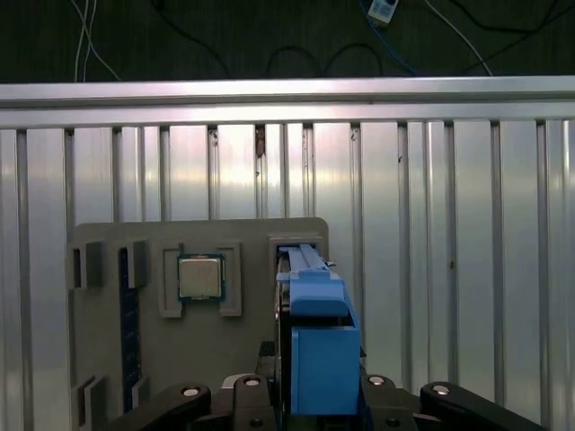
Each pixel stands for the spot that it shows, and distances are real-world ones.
the spot at pixel (x=373, y=17)–the spot at pixel (x=557, y=56) distance - 62 centimetres
the spot at pixel (x=177, y=227) → the spot at pixel (x=407, y=239) length - 19 centimetres
depth reading for the spot at pixel (x=206, y=205) - 30 centimetres
distance between the spot at pixel (x=206, y=205) and the spot at pixel (x=236, y=176) - 4 centimetres
the spot at pixel (x=309, y=198) distance from viewpoint - 30 centimetres
